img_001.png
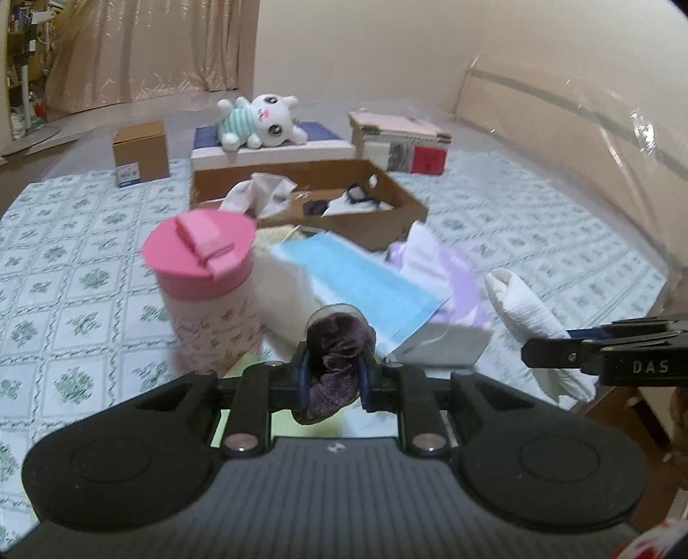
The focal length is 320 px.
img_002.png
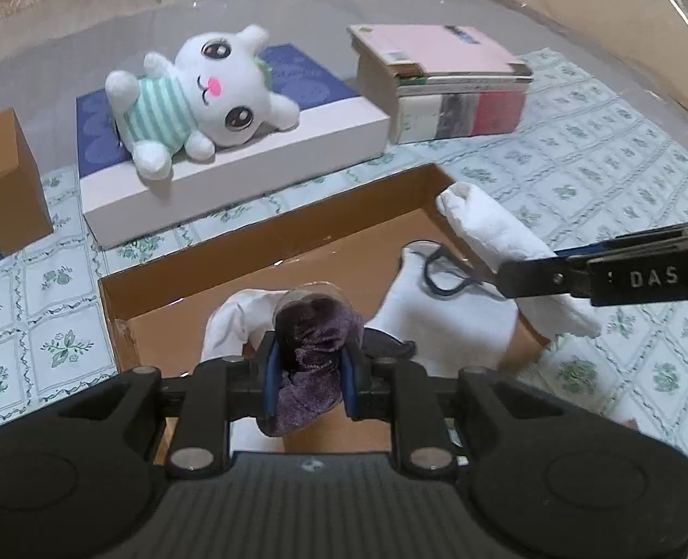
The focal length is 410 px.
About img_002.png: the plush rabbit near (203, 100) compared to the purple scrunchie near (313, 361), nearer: The purple scrunchie.
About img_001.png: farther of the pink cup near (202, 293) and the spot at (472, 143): The spot at (472, 143).
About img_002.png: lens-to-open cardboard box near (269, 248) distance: 0.356 m.
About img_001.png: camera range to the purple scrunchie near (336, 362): 0.133 m.
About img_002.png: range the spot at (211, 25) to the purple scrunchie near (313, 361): 0.877 m.
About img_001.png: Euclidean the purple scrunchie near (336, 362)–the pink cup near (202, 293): 0.126 m.
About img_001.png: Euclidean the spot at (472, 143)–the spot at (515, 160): 0.191 m.
